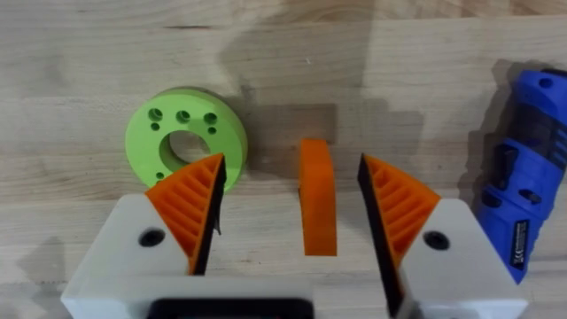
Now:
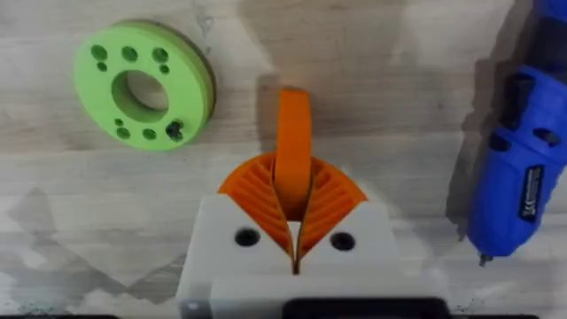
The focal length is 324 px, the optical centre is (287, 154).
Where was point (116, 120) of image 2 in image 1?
[158, 174]
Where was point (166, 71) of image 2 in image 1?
[213, 132]
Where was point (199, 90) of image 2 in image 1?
[240, 150]
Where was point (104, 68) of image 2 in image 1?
[156, 128]
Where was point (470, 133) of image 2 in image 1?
[464, 190]
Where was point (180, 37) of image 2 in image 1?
[224, 103]
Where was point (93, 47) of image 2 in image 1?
[150, 110]
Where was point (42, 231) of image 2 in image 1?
[48, 281]
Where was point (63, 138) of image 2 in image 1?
[94, 188]
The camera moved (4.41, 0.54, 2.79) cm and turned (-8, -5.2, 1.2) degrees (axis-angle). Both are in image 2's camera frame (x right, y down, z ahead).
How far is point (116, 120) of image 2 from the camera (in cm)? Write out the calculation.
Match in image 1: (158, 174)
Lens distortion: small
Corrected for the turn = (158, 174) rotated by (8, 5.2, -1.2) degrees = (191, 131)
Parallax in x = 191 - 116 = 75 px
Pixels from centre = 191 - 287 = -96 px
Depth = (focal length * move right - pixels from centre * move ahead) / parallax = (324 * 4.41 - (-96) * 2.79) / 75 = (1428.84 - (-267.84)) / 75 = 1696.68 / 75 = 22.6 cm
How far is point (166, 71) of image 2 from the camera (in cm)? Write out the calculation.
Match in image 1: (213, 132)
Lens distortion: small
Corrected for the turn = (213, 132) rotated by (8, 5.2, -1.2) degrees = (241, 88)
Parallax in x = 241 - 166 = 75 px
Pixels from centre = 241 - 287 = -46 px
Depth = (focal length * move right - pixels from centre * move ahead) / parallax = (324 * 4.41 - (-46) * 2.79) / 75 = (1428.84 - (-128.34)) / 75 = 1557.18 / 75 = 20.8 cm
